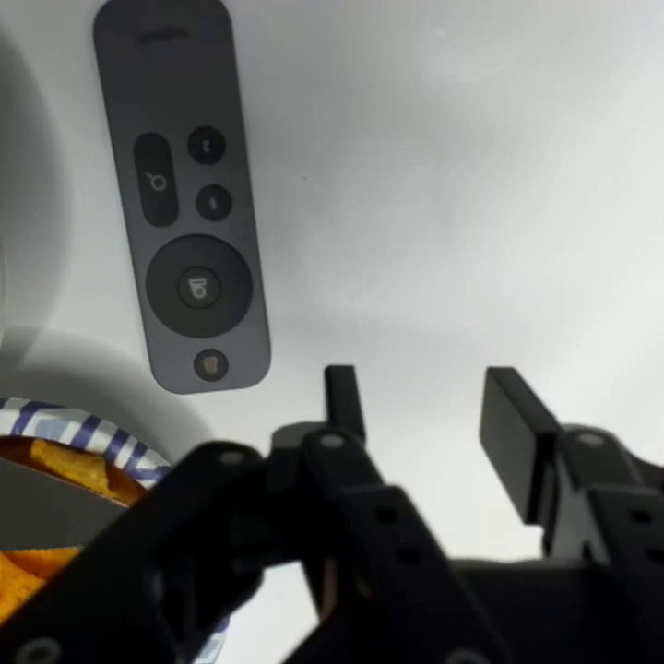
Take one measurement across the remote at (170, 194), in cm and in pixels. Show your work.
Real size: about 4.7 cm
Opposite edges: (121, 201), (251, 184)
Size in pixels = sqrt((251 - 121)^2 + (201 - 184)^2) = 131 px
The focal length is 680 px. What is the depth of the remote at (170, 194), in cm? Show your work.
Depth = focal length * real size / size in pixels = 680 * 4.7 / 131 = 24.4 cm
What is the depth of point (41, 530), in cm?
24.3
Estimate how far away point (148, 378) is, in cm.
26.7
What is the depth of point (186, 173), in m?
0.240
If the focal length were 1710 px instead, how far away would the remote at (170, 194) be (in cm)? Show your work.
Depth = focal length * real size / size in pixels = 1710 * 4.7 / 131 = 61.4 cm
